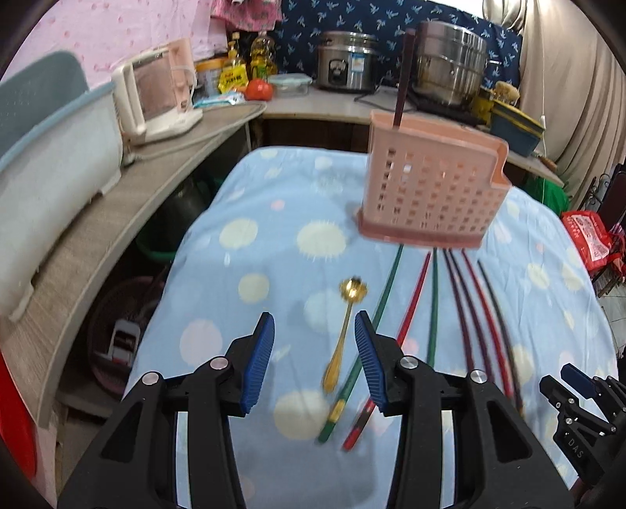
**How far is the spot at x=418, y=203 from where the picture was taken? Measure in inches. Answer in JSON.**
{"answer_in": 10.0}

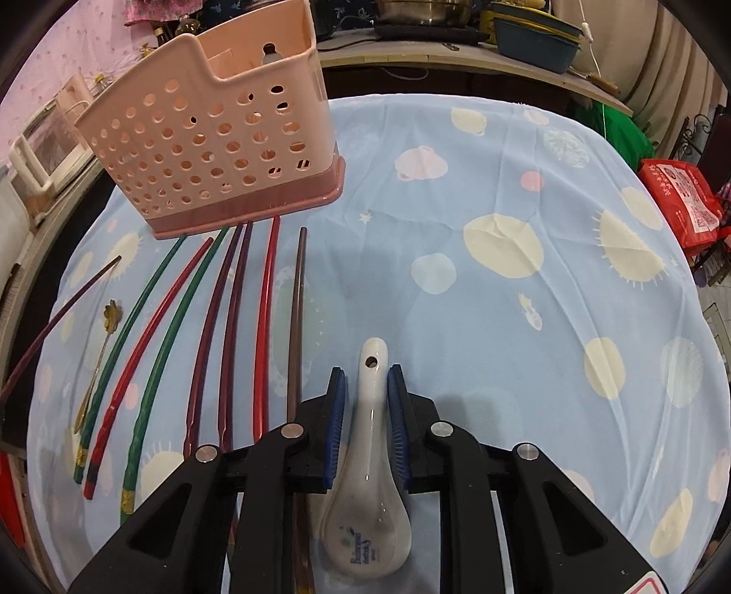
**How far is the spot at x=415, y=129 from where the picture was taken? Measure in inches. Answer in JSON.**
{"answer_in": 8.4}

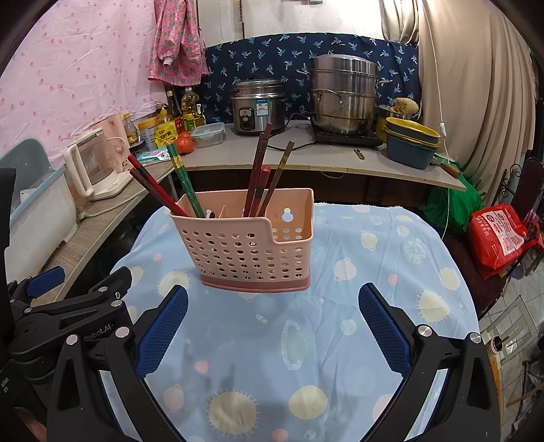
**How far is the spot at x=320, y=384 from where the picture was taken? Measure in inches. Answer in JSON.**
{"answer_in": 8.1}

